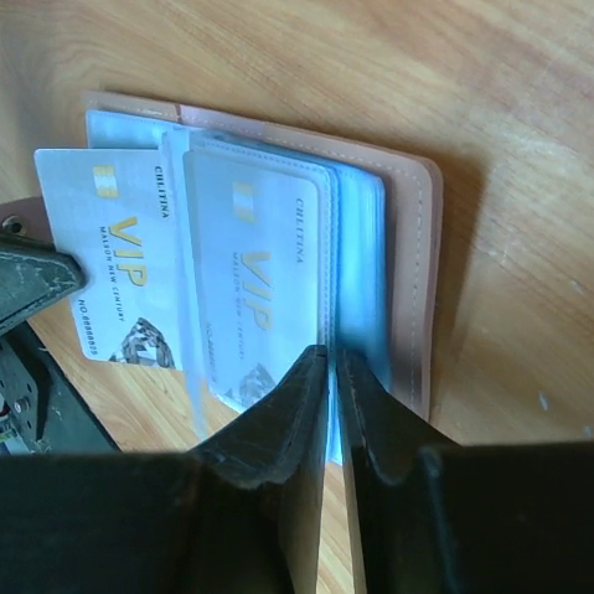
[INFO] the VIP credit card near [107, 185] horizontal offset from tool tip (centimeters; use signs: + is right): -7.6
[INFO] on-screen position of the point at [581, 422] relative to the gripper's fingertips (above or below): below
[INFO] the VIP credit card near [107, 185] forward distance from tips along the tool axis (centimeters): 6.7
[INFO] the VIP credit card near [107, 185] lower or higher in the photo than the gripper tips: higher
